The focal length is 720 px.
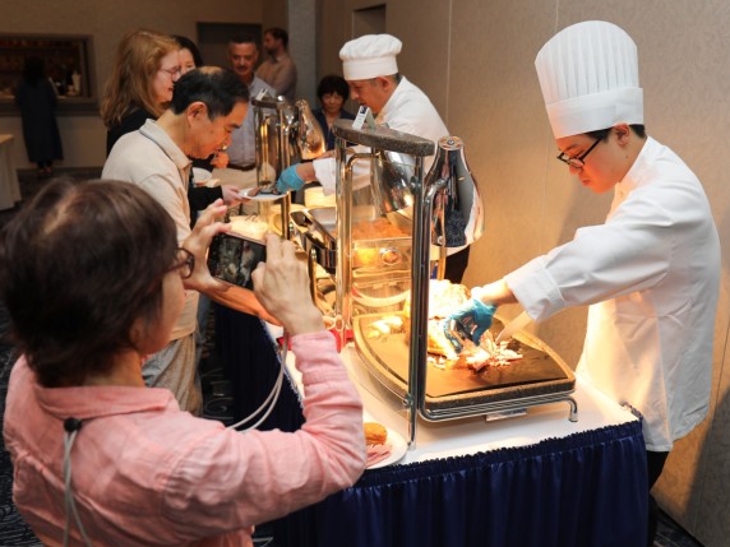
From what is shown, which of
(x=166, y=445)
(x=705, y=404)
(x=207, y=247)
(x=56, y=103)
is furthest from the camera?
(x=56, y=103)

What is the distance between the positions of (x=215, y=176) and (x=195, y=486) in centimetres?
278

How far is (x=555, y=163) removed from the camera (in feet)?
8.29

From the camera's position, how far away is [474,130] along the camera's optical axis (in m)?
3.14

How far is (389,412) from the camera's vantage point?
1.37 meters

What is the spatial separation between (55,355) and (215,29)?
8392mm

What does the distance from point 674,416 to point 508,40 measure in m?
1.82

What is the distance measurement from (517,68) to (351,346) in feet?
5.11

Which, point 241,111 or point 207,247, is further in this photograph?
point 241,111

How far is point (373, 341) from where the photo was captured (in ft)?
4.88

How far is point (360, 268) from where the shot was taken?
1.56m

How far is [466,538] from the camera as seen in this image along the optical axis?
1.30 metres

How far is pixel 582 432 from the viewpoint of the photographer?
1.30 m

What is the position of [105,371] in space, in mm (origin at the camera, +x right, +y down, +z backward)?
(-266, 101, -740)

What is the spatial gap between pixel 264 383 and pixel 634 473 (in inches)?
39.6

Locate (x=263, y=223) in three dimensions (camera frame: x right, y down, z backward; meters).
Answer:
(-0.34, -0.17, -2.40)

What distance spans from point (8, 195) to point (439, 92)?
160 inches

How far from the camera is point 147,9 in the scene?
798cm

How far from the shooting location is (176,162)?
66.7 inches

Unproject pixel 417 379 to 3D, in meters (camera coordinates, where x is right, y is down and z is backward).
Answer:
(0.09, 0.18, -1.19)

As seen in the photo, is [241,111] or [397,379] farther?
[241,111]

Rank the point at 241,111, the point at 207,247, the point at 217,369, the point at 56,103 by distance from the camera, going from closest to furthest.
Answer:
the point at 207,247 → the point at 241,111 → the point at 217,369 → the point at 56,103
